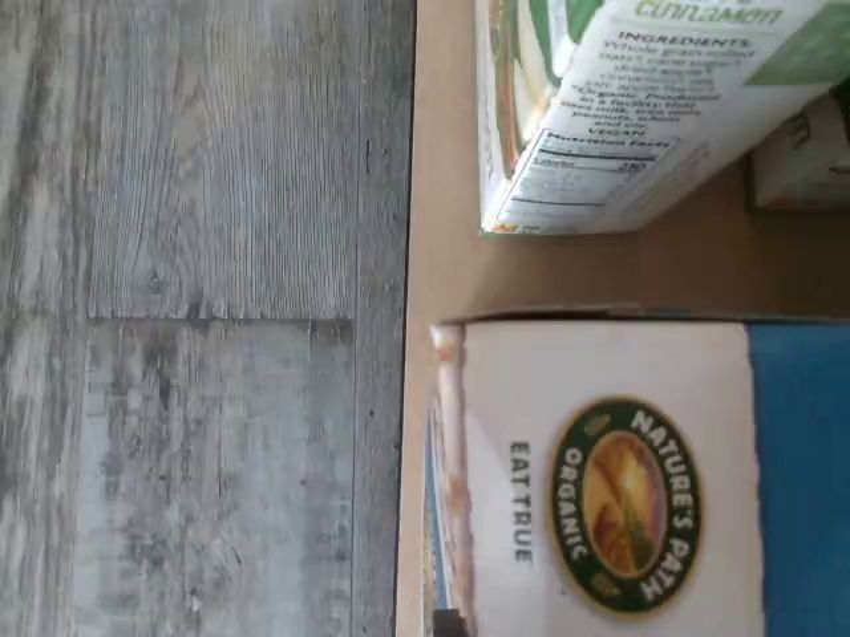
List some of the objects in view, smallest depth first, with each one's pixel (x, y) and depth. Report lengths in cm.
- white and green box: [595, 116]; 19.0 cm
- white and green box: [805, 165]; 28.3 cm

